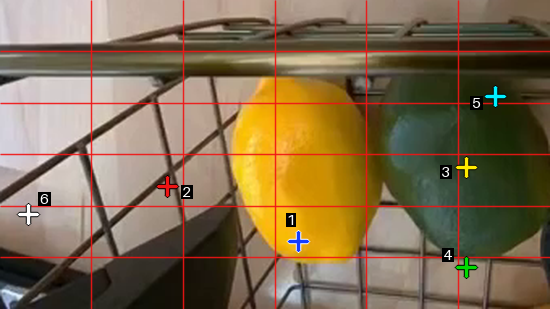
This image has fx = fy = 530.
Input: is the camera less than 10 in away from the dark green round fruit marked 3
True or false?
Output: true
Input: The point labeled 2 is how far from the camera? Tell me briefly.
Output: Looks like 10 in.
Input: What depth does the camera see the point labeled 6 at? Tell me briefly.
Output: Maybe 12 in.
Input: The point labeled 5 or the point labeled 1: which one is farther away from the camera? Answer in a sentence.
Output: That would be the point labeled 1.
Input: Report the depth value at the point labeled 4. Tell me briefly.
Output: 9 in or so.
